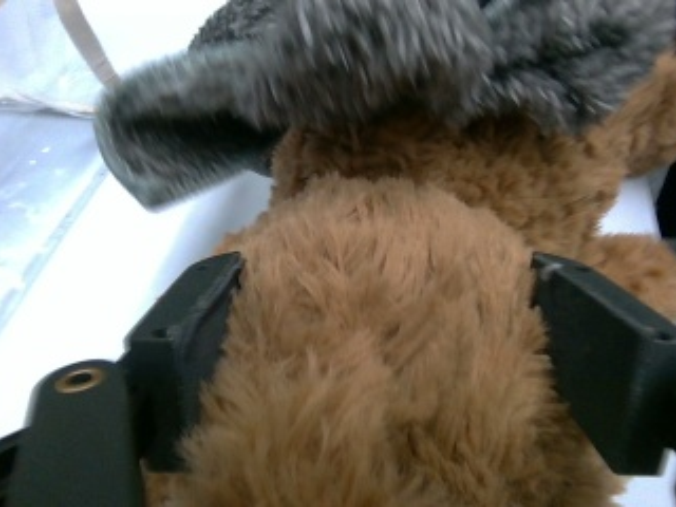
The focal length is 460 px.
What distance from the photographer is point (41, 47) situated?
35.0cm

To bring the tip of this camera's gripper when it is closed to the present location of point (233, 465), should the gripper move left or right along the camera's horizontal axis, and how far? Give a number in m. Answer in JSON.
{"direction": "left", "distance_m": 0.026}

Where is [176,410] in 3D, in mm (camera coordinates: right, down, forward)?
(-24, 23, 68)

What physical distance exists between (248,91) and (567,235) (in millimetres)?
107

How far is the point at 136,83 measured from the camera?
11.1cm

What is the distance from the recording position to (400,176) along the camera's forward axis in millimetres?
118

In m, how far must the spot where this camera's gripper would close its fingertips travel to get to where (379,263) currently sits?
0.027

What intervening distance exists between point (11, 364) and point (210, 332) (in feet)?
0.621

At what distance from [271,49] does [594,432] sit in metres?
0.098

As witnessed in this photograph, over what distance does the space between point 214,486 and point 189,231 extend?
0.197m

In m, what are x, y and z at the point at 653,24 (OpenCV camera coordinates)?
(0.076, -0.055, 0.108)

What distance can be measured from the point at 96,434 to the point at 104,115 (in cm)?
8.7

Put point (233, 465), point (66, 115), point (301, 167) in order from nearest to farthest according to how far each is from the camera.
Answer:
point (233, 465), point (301, 167), point (66, 115)

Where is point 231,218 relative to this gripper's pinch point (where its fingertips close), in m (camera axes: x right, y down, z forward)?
(-0.069, -0.026, 0.136)

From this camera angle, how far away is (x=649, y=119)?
0.212m

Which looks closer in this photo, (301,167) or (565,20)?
(565,20)

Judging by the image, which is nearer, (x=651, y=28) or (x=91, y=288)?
(x=651, y=28)

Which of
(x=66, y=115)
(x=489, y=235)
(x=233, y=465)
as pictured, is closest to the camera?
(x=233, y=465)

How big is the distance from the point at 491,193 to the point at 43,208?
0.251 meters

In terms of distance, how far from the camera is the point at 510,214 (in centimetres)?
13.0

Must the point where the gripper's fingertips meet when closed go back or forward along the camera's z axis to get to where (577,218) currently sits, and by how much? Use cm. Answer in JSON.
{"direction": "forward", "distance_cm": 3.2}

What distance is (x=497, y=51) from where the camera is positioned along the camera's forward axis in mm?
110

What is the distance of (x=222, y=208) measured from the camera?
0.254 meters

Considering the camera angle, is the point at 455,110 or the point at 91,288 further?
the point at 91,288

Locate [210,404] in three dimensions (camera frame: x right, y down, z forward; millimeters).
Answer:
(-20, 24, 72)

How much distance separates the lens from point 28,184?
273 mm

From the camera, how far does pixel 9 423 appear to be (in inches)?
7.68
